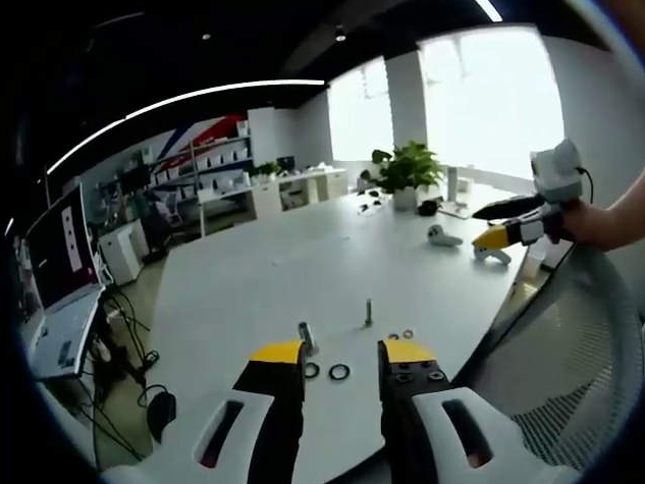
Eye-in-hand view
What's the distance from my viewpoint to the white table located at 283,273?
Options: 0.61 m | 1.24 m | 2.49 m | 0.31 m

0.61 m

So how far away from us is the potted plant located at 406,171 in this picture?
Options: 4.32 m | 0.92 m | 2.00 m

0.92 m

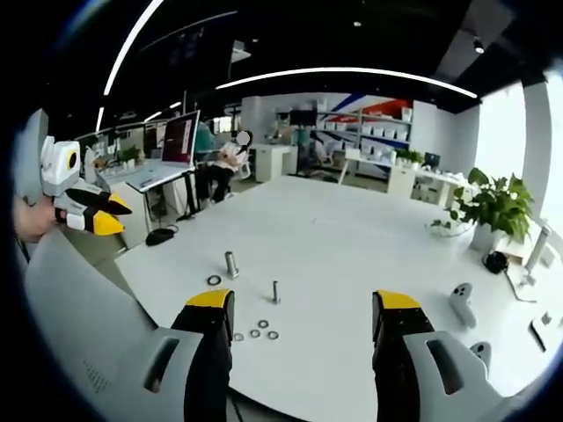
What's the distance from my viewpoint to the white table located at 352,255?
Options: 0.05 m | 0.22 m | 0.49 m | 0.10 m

0.49 m

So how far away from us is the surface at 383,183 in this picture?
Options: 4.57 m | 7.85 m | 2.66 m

4.57 m

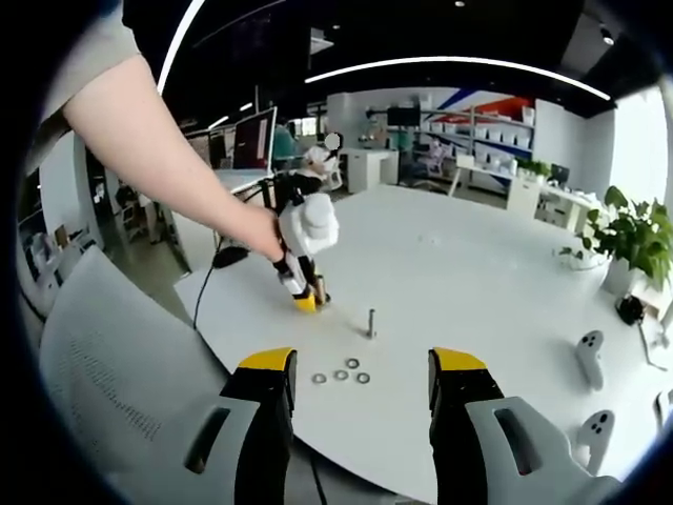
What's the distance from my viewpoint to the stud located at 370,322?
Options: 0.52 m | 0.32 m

0.32 m

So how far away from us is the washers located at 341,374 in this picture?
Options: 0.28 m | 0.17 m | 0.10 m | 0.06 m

0.28 m

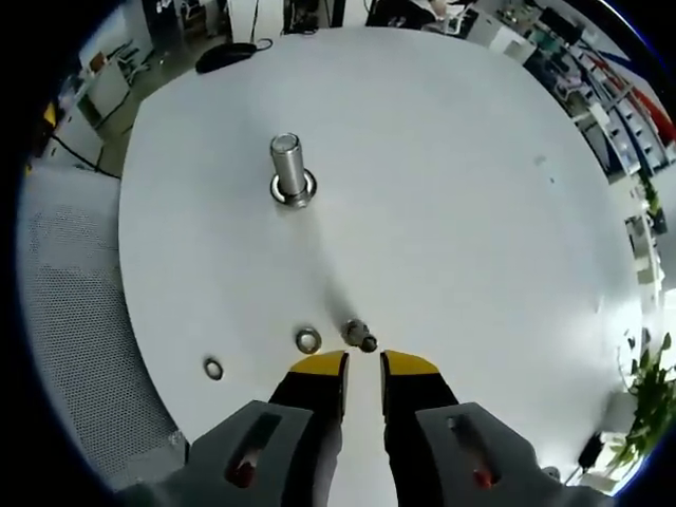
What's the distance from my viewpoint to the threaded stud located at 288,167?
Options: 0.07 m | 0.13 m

0.13 m

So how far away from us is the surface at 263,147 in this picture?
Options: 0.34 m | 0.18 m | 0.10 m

0.18 m

